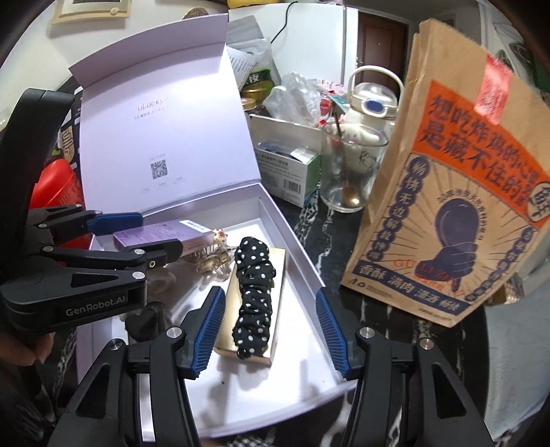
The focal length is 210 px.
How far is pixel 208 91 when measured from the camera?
209mm

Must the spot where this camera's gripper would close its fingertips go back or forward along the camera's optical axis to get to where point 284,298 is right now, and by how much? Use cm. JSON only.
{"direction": "forward", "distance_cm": 7.2}

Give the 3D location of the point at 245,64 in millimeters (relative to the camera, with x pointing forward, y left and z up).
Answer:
(309, 48, 327)

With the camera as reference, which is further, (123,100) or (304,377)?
(123,100)

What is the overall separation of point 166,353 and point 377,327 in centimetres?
19.2

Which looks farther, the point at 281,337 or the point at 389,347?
the point at 281,337

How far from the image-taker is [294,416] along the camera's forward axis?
12.3 cm

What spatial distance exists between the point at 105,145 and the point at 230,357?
0.908ft

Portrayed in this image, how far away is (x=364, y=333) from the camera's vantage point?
75 mm

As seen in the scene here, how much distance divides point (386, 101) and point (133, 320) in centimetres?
42.1

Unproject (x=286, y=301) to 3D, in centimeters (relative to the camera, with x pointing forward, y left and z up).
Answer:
(20.0, -1.5, -6.5)

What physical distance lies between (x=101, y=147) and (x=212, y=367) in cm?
27.7

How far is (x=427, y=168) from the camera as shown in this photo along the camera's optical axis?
0.098 metres

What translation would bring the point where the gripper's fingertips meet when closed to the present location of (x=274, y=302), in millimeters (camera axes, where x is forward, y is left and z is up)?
(31, -2, -17)

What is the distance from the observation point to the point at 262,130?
0.895 feet

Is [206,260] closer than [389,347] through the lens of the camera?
No

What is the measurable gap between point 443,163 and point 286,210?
22.0 centimetres

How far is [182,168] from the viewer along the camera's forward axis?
8.45 inches

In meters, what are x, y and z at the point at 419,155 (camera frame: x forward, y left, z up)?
(0.096, -0.087, 0.046)

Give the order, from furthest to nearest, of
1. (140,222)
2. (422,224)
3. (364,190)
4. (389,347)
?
(364,190) → (140,222) → (422,224) → (389,347)

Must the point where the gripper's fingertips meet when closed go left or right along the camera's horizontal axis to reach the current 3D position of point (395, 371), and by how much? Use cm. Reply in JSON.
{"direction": "right", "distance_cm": 5.1}

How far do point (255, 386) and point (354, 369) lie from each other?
12.3 cm

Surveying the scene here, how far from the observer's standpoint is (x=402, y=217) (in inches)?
5.09

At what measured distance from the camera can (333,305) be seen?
0.316 ft

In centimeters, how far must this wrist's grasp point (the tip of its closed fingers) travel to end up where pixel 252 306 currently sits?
1.7

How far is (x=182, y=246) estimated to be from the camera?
16.2 centimetres

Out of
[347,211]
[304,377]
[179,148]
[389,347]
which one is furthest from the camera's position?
[347,211]
